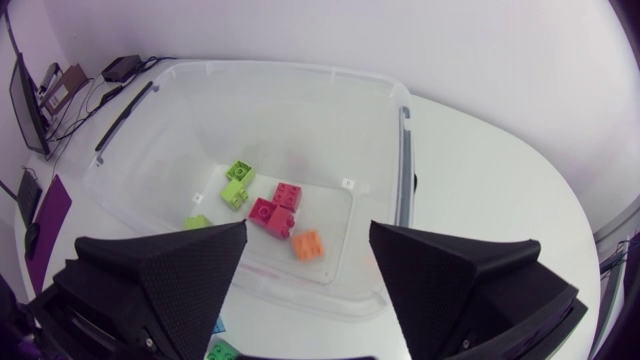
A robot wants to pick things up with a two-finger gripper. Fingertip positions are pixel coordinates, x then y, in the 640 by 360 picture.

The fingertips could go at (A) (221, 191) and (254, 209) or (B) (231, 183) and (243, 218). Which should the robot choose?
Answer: A

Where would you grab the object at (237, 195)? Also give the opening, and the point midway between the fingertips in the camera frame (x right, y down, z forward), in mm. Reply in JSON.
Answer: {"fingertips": [[227, 214], [249, 185]], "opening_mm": 54, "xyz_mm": [-104, 44, 312]}

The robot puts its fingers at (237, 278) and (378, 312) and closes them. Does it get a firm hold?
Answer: Yes

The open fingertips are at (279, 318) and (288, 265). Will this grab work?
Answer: Yes

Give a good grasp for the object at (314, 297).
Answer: [[302, 324], [310, 270]]

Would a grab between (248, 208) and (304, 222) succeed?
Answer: Yes

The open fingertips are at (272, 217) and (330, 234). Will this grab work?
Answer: No

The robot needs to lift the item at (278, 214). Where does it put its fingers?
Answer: [[253, 201], [305, 219]]

